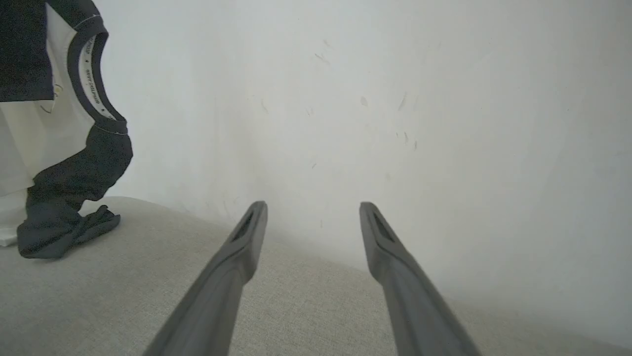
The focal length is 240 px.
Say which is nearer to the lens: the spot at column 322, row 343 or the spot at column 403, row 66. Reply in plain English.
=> That's the spot at column 322, row 343.
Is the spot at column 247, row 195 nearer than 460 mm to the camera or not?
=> No.
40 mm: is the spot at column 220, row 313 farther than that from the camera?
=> Yes.
